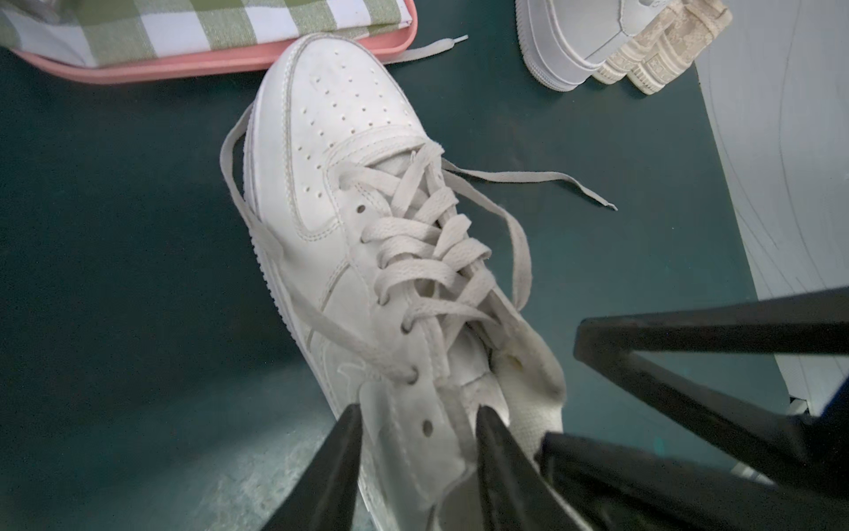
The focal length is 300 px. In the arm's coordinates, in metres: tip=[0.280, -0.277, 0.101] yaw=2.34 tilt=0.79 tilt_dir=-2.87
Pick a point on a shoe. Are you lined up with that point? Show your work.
Shoe: pixel (414, 340)
Where the gripper would land if lowered straight down: (422, 427)
Error right in the image ≈ -0.005 m
Error up in the image ≈ 0.025 m
Image right, in the arm's axes = (cos(yaw), sin(yaw)) = (cos(2.34), sin(2.34)) = (-0.696, 0.718)
Image up, in the arm's axes = (-sin(yaw), cos(yaw)) = (-0.718, -0.696)
Move = error right · image right + error up · image up = -0.005 · (-0.696, 0.718) + 0.025 · (-0.718, -0.696) = (-0.014, -0.021) m
Goal = tip + move = (0.280, -0.277) + (-0.014, -0.021) = (0.266, -0.298) m
Distance to move = √((-0.014)² + (-0.021)²) = 0.025 m
Lined up (within 0.02 m)? 0.025 ≥ 0.02, so no
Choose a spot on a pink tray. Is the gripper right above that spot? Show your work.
Pink tray: pixel (252, 58)
Where the gripper would land if lowered straight down: (422, 427)
Error right in the image ≈ -0.068 m
Error up in the image ≈ 0.165 m
Image right, in the arm's axes = (cos(yaw), sin(yaw)) = (cos(2.34), sin(2.34)) = (-0.696, 0.718)
Image up, in the arm's axes = (-sin(yaw), cos(yaw)) = (-0.718, -0.696)
Move = error right · image right + error up · image up = -0.068 · (-0.696, 0.718) + 0.165 · (-0.718, -0.696) = (-0.071, -0.164) m
Goal = tip + move = (0.280, -0.277) + (-0.071, -0.164) = (0.209, -0.441) m
Distance to move = √((-0.071)² + (-0.164)²) = 0.179 m
Lined up (within 0.02 m)? 0.179 ≥ 0.02, so no
